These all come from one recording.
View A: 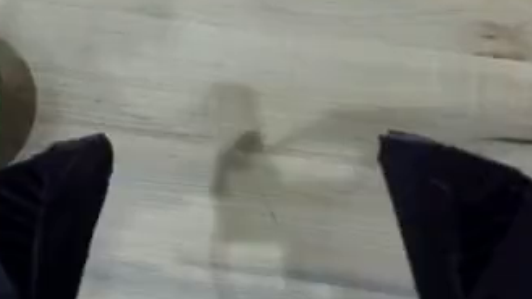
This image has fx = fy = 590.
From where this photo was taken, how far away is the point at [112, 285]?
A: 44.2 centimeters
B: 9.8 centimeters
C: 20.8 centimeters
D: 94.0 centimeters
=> A
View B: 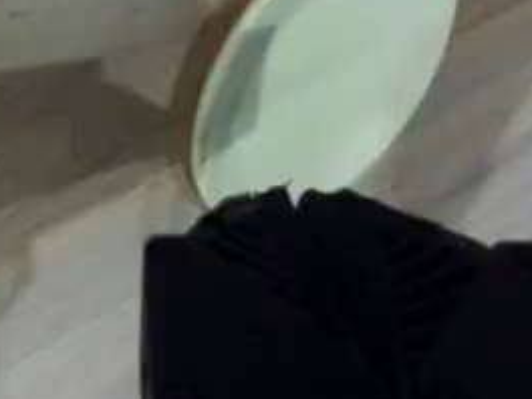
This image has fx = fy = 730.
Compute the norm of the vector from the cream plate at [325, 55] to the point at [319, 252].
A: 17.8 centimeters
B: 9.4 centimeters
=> B
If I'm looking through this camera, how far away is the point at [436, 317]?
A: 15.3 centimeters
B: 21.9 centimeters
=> A
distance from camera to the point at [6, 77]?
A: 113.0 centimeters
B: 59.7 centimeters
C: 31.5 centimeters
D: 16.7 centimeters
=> D
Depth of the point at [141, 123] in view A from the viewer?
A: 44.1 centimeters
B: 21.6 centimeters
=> A
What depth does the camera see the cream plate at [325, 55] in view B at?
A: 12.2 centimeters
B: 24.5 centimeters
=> B
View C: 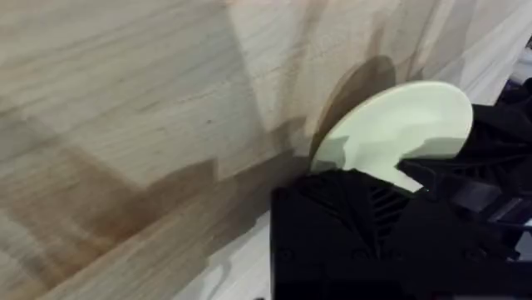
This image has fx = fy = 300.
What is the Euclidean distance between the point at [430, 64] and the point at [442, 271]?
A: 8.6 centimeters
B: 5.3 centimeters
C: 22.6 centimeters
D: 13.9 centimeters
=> C
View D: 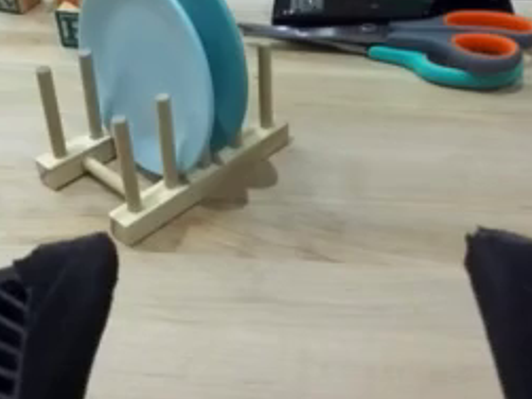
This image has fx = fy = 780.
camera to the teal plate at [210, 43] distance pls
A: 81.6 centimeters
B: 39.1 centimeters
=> B
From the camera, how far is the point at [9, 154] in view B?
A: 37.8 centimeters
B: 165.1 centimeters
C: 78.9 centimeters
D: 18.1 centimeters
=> D
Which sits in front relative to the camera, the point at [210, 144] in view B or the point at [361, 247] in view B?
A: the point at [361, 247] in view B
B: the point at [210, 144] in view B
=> A
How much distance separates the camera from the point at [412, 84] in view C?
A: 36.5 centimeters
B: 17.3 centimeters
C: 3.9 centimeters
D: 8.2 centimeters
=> B
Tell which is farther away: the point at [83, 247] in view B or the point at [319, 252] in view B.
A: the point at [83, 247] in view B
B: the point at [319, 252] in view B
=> A
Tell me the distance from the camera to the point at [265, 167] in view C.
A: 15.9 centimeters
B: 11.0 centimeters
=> A
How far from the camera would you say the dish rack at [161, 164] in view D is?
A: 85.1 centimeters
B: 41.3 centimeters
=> B
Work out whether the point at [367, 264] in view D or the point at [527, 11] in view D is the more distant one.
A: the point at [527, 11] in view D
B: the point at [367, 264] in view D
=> A
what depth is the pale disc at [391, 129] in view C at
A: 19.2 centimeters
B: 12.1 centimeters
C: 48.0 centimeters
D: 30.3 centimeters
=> A
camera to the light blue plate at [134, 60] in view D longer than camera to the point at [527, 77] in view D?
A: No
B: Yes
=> A
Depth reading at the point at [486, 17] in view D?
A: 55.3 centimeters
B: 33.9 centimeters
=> A
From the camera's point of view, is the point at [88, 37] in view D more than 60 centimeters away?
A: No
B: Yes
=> A
